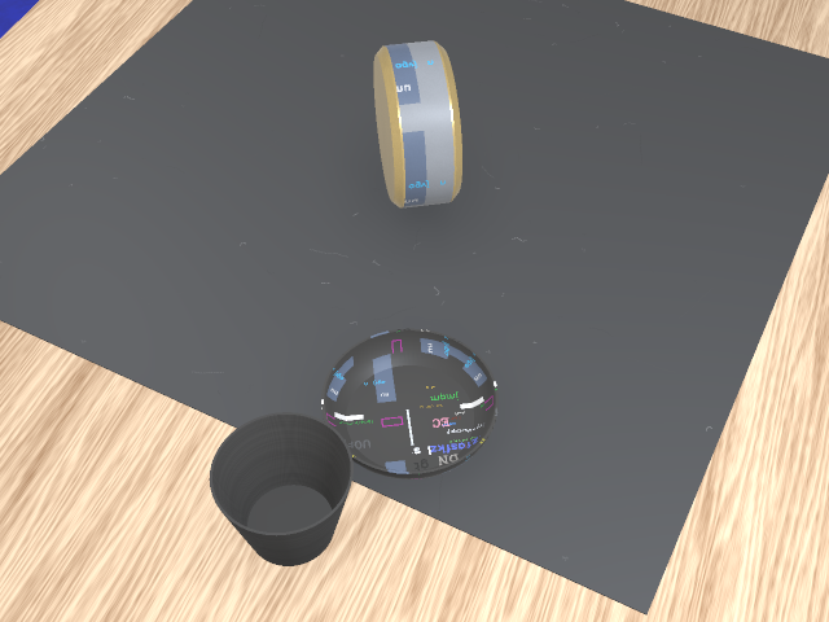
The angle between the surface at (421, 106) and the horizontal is 38°.
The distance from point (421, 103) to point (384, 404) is 15 centimetres.
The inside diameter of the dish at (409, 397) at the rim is 8 centimetres.
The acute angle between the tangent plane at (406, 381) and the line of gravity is 90°.
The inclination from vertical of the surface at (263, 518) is 90°.
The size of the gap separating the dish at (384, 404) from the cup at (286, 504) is 1 centimetre.
